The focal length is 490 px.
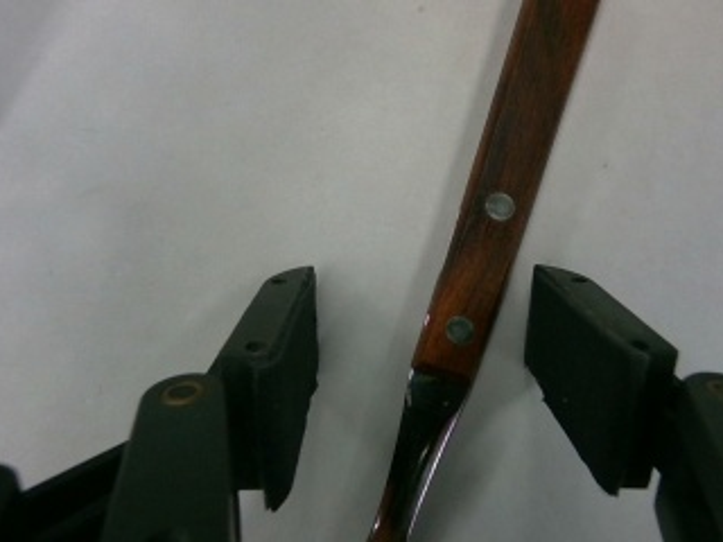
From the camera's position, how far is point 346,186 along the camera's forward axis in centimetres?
11.2

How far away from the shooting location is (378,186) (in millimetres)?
112

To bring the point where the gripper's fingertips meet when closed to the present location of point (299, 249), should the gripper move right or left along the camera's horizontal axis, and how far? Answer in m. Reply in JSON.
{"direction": "left", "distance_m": 0.029}

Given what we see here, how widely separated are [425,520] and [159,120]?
108 millimetres

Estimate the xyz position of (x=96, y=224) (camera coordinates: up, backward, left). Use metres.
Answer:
(0.010, -0.113, 0.060)

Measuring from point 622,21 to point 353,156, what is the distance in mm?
72

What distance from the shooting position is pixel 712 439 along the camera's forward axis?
0.05 meters

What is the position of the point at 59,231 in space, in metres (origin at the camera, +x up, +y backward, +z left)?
(0.009, -0.114, 0.068)

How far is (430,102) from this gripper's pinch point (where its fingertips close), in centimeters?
4.7

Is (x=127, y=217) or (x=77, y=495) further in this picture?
(x=127, y=217)

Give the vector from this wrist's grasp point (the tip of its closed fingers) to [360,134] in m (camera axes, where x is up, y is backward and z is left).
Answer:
(0.039, 0.000, 0.015)

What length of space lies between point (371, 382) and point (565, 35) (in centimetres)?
8.6

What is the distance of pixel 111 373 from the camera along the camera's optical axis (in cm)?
11.0

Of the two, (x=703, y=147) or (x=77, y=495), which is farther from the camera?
(x=703, y=147)

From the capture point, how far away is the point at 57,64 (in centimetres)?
11.7

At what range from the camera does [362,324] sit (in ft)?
0.36

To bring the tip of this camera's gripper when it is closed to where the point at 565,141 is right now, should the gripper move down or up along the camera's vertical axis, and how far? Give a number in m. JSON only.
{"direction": "up", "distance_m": 0.038}

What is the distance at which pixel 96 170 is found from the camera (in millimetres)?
115

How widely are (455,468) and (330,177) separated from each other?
70 millimetres

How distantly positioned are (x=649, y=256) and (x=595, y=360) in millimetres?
50

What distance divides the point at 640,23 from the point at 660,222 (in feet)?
0.16

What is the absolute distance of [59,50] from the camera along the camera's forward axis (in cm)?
11.8

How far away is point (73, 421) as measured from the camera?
0.11 metres

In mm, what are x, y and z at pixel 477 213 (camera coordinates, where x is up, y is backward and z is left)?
(12, -101, -24)

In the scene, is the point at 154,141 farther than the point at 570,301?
Yes
